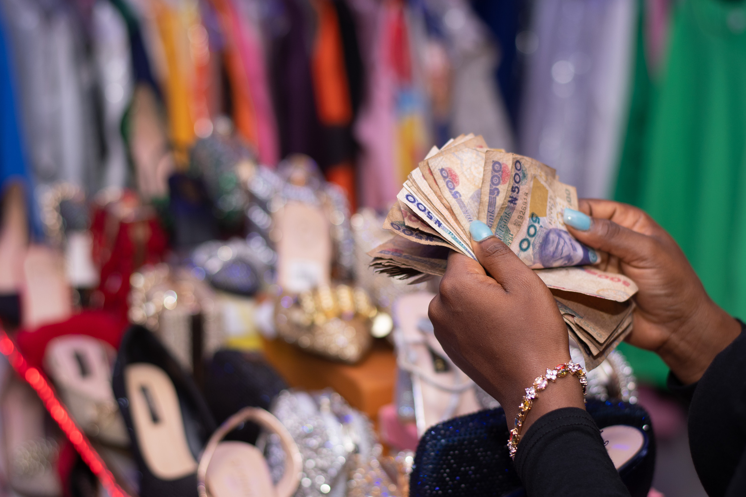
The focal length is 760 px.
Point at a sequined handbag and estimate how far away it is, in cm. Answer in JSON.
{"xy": [331, 322], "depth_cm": 85.8}
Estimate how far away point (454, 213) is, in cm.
52.2
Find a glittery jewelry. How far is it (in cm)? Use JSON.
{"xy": [535, 393], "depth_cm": 46.0}
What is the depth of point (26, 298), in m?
1.070
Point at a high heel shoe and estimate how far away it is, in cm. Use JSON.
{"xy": [81, 370], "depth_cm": 88.2}
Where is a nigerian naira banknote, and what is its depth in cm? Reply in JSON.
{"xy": [530, 212], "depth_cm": 54.2}
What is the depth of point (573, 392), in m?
0.466
